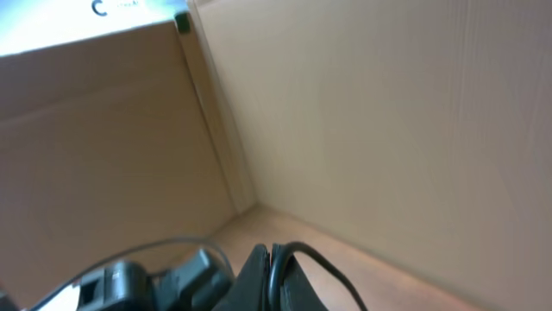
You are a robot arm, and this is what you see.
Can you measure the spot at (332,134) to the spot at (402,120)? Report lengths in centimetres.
18.9 centimetres

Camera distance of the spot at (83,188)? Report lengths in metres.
0.787 metres

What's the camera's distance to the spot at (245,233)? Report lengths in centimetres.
104.4 centimetres

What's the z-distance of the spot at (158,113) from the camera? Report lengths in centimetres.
88.2 centimetres

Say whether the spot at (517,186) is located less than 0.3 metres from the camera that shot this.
no

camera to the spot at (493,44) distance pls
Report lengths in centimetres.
39.6 centimetres

